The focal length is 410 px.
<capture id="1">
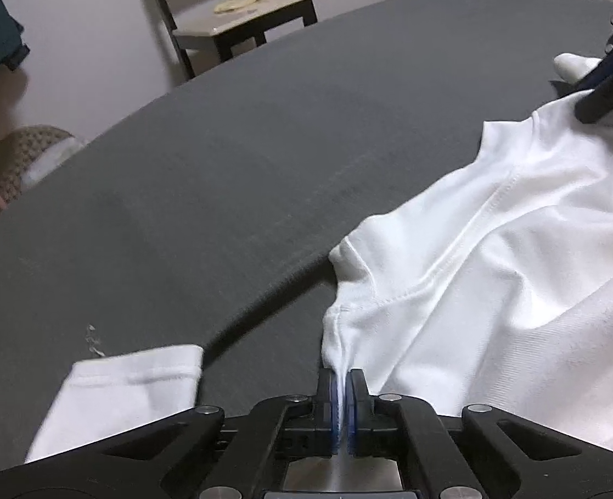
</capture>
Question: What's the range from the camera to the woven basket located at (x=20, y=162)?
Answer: 50.5 in

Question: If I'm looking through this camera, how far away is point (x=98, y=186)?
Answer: 16.3 in

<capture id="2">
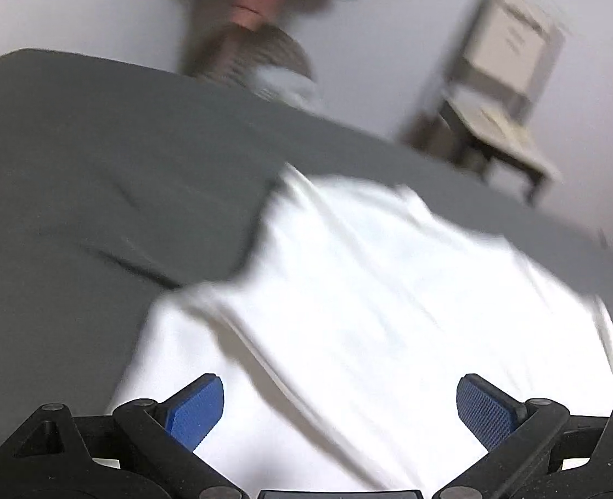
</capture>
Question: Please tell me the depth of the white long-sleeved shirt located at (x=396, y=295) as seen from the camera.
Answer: 13.1 in

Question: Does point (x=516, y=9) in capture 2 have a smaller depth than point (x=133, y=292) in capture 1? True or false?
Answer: false

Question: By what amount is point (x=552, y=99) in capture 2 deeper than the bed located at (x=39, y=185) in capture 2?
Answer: 51.3 in

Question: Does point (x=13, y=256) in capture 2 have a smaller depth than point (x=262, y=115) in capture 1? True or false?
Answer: true

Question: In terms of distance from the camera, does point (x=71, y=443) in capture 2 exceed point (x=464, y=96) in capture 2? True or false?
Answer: false

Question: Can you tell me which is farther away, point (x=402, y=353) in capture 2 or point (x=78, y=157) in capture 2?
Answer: point (x=78, y=157) in capture 2

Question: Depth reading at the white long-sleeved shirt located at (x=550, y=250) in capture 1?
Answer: 6.6 in

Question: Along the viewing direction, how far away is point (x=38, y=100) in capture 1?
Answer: 50.7 in

